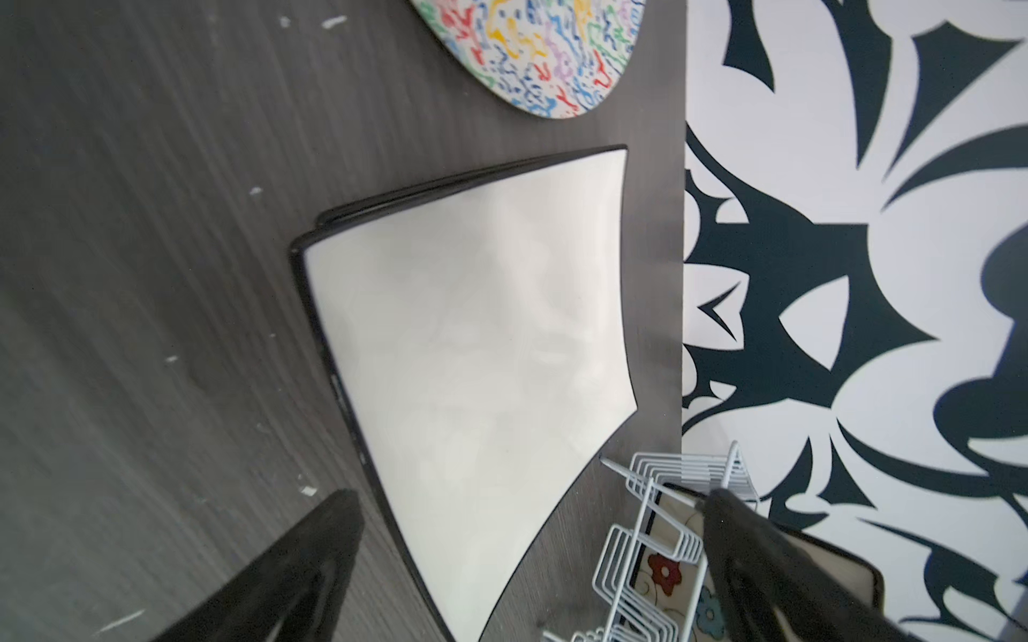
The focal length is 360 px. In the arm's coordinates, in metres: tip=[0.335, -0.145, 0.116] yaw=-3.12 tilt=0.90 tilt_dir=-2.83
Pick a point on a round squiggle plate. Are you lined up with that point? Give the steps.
Round squiggle plate: at (547, 52)
Where the gripper would land if lowered straight down: (377, 417)
Gap right in the image ≈ 0.134 m
Gap up in the image ≈ 0.160 m
Image right, in the arm's axes = (cos(yaw), sin(yaw)) = (cos(-3.12), sin(-3.12)) = (-1.000, -0.022)
Image up, in the arm's axes = (-sin(yaw), cos(yaw)) = (0.022, -1.000)
Move = gap right × image right + gap up × image up = 0.134 × (-1.000, -0.022) + 0.160 × (0.022, -1.000) = (-0.130, -0.163) m
Target = tip + move = (0.335, -0.145) + (-0.130, -0.163) = (0.205, -0.308) m
Distance to move = √((-0.130)² + (-0.163)²) = 0.208 m
Lined up (within 0.02 m)? 0.208 ≥ 0.02, so no
